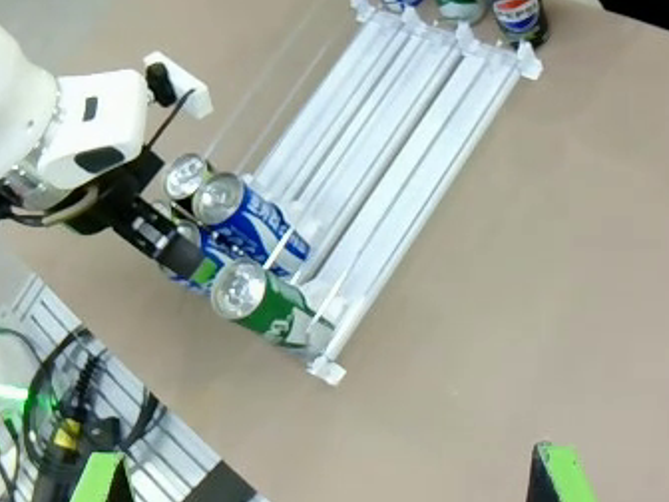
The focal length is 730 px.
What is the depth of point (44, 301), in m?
1.088
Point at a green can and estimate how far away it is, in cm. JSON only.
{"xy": [255, 299], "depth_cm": 56.9}
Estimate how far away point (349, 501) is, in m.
0.616
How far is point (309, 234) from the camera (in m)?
0.738
